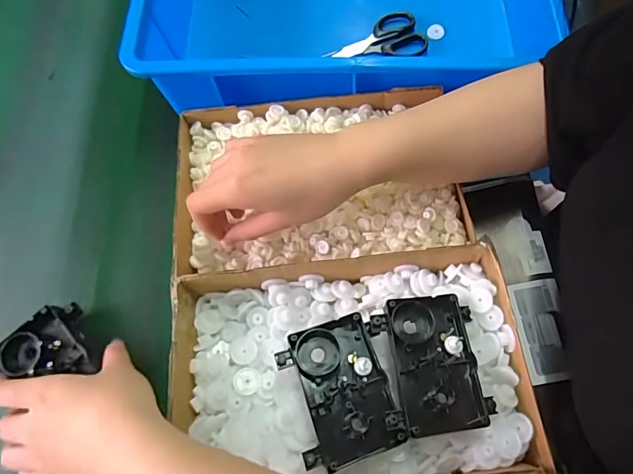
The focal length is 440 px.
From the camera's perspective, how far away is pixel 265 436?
0.345m

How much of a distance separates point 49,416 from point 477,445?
292mm

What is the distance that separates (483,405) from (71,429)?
10.81 inches

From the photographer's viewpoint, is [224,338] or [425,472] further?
[224,338]

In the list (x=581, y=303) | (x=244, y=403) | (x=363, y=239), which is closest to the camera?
(x=581, y=303)

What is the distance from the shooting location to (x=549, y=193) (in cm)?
52.3

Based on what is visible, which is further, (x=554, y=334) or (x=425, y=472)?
(x=554, y=334)

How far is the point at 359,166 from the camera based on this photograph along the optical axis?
0.327m

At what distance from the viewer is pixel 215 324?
1.272ft

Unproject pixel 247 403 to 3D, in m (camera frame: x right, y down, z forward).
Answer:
(-0.051, 0.128, 0.358)

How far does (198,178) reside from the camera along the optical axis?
427mm

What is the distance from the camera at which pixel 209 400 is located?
353mm

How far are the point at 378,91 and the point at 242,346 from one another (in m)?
0.263

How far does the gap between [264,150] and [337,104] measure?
133 mm

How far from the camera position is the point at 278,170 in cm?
32.4

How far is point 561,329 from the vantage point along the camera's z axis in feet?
1.209

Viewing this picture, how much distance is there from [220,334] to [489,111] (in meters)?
0.285

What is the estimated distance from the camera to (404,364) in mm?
343

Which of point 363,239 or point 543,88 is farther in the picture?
point 363,239

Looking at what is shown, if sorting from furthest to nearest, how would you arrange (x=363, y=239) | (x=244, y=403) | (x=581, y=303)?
(x=363, y=239) > (x=244, y=403) > (x=581, y=303)

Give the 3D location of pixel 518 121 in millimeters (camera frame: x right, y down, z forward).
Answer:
(161, -92, 332)

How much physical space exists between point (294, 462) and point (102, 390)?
0.463 ft

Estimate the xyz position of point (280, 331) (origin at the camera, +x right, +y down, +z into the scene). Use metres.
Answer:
(-0.027, 0.078, 0.378)
